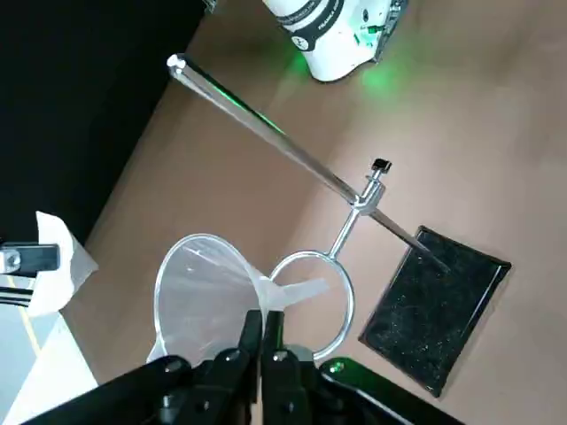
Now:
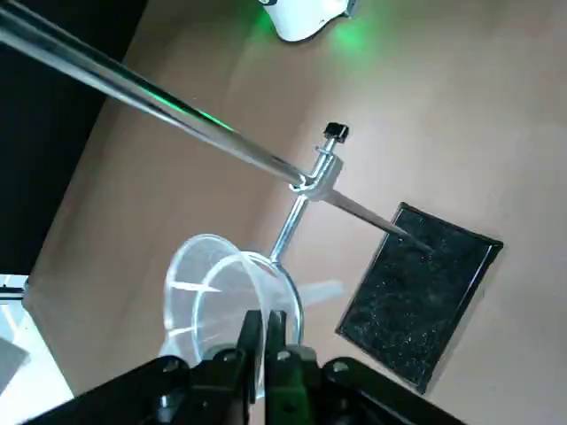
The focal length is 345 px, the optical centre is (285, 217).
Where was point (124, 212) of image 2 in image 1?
[161, 225]
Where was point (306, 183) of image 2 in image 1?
[359, 201]
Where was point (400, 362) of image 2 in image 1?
[418, 368]
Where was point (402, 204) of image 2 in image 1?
[421, 226]
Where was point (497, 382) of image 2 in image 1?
[505, 388]
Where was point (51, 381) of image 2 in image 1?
[82, 381]
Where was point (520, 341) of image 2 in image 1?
[526, 351]
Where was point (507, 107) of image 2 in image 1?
[515, 147]
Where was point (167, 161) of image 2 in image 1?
[205, 181]
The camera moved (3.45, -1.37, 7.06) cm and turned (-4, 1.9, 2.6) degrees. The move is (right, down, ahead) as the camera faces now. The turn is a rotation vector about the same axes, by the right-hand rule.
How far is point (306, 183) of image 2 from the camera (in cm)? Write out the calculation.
Same point in image 1: (359, 201)
Lens distortion: small
Corrected for the turn = (359, 201) rotated by (4, -1.9, -2.6) degrees = (346, 174)
Shift in x = 346 - 306 = 40 px
Pixels from centre = 346 - 285 = 61 px
Depth = (focal length * move right - pixels from centre * move ahead) / shift = (345 * 3.45 - 61 * 7.06) / 40 = (1190.25 - 430.66) / 40 = 759.59 / 40 = 19.0 cm
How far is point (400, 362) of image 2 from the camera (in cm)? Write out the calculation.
Same point in image 1: (418, 368)
Lens distortion: small
Corrected for the turn = (418, 368) rotated by (4, -1.9, -2.6) degrees = (408, 333)
Shift in y = 333 - 362 = -29 px
Pixels from centre = 333 - 217 = 116 px
Depth = (focal length * move down - pixels from centre * move ahead) / shift = (345 * (-1.37) - 116 * 7.06) / (-29) = (-472.65 - 818.96) / (-29) = -1291.61 / (-29) = 44.5 cm
